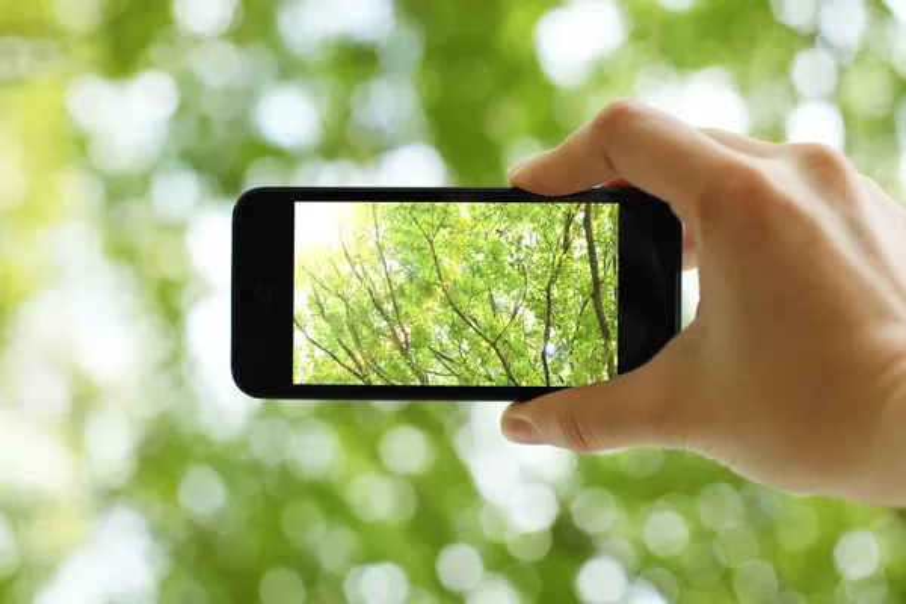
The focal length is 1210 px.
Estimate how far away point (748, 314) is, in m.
0.282
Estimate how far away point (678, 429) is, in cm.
30.0
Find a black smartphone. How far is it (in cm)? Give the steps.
Pixel: (449, 290)
Endpoints: (234, 299), (678, 281)
Size in the image = sqrt((678 - 234)^2 + (299 - 281)^2) = 444 px
Real size: about 12.3 cm
Distance from the camera = focal length * real size / size in the image = 1210 * 12.3 / 444 = 33.5 cm
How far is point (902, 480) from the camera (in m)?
0.279
